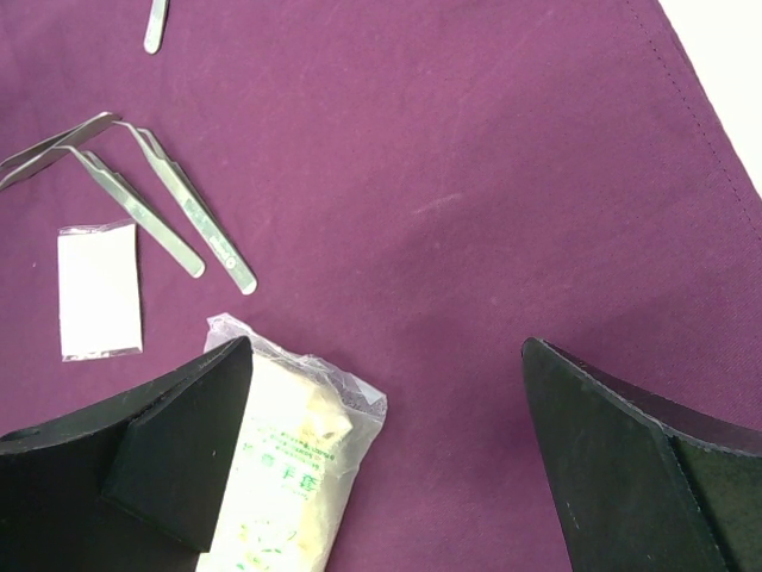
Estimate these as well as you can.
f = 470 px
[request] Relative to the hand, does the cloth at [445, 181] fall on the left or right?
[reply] right
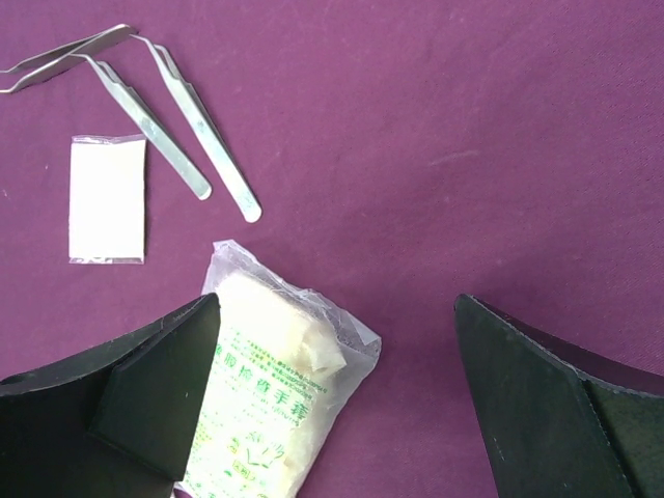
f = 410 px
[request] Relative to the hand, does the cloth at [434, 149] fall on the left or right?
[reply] right
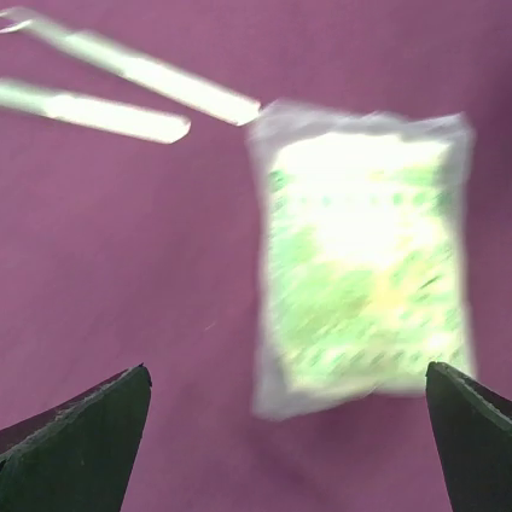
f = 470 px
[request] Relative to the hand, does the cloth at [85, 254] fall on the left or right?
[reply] left
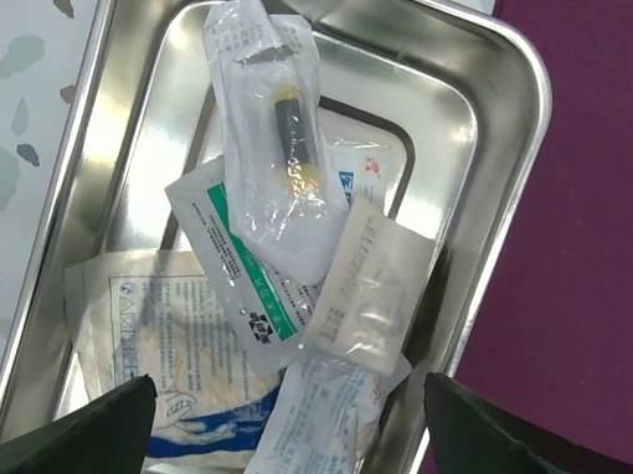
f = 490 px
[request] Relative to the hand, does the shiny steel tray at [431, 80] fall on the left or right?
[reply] right
